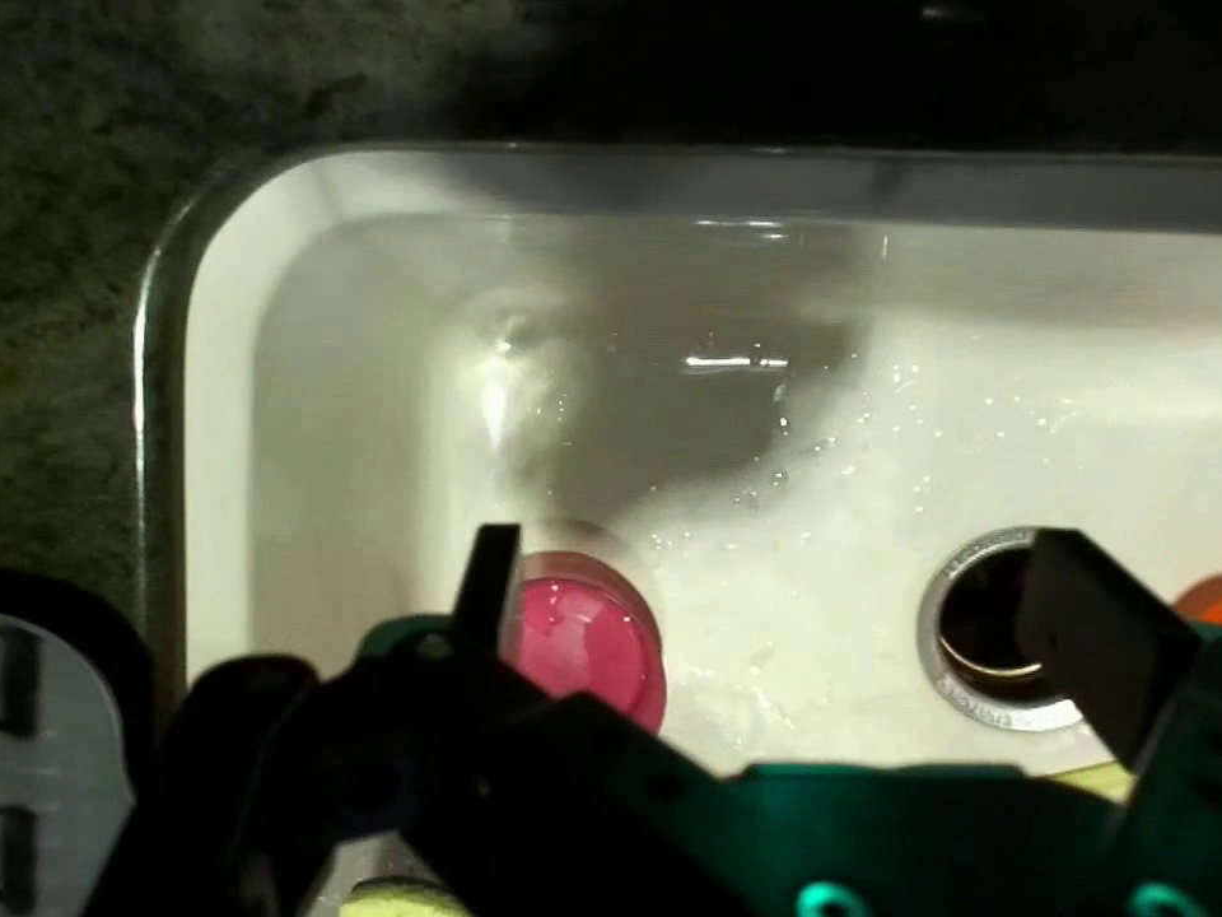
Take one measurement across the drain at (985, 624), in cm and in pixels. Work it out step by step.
Physical size ≈ 10.5 cm
Edges: (966, 545), (1011, 729)
Size in pixels = √((1011 − 966)² + (729 − 545)²) = 189 px
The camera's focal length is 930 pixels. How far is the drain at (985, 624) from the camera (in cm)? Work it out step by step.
Depth = focal length × physical size ÷ size in pixels = 930 × 10.5 ÷ 189 = 51.7 cm
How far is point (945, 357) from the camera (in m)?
0.482
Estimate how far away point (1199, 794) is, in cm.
8.4
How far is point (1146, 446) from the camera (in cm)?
47.5
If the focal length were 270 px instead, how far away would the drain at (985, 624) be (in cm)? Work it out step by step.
Depth = focal length × physical size ÷ size in pixels = 270 × 10.5 ÷ 189 = 15.0 cm
